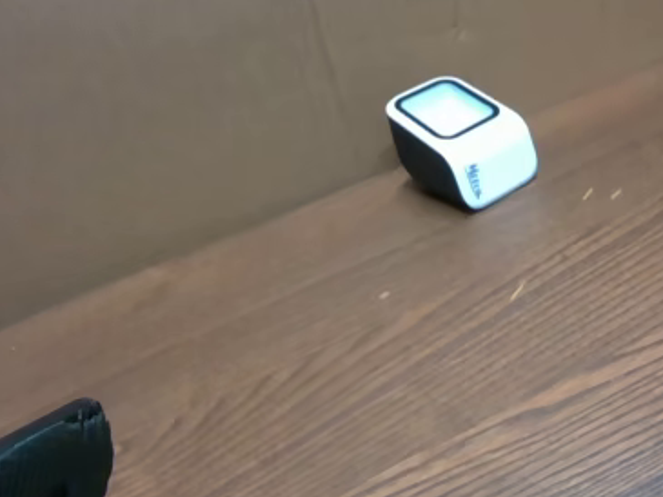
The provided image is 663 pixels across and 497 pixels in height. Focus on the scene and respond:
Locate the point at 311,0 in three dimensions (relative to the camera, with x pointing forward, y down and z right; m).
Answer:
(0.574, -0.242, -0.019)

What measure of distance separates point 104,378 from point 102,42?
0.298 metres

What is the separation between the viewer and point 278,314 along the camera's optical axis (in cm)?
47.5

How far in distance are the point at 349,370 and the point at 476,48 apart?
408 mm

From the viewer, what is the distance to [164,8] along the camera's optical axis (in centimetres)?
55.3

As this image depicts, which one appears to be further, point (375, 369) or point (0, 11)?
point (0, 11)

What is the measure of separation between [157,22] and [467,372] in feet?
1.396

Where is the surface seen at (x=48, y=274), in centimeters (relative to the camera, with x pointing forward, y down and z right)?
(63.4, 2.6, -28.1)

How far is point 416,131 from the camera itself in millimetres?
515

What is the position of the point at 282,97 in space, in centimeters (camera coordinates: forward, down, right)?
(60.6, -15.4, -4.8)

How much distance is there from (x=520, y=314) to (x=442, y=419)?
0.310ft

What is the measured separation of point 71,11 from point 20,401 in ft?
1.086

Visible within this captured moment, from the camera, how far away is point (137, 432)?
41.1 cm

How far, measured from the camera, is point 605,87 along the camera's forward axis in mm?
657

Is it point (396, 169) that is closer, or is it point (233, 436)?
point (233, 436)

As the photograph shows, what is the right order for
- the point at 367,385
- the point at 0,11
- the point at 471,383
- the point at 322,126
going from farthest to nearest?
1. the point at 322,126
2. the point at 0,11
3. the point at 367,385
4. the point at 471,383

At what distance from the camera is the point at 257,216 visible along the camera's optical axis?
65.1cm

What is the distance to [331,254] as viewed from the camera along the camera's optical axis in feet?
1.733

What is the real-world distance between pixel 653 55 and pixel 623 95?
0.341ft

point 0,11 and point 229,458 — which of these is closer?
point 229,458

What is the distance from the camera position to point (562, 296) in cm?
37.7

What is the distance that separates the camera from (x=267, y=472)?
1.114ft

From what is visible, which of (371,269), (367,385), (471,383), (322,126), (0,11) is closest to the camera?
(471,383)
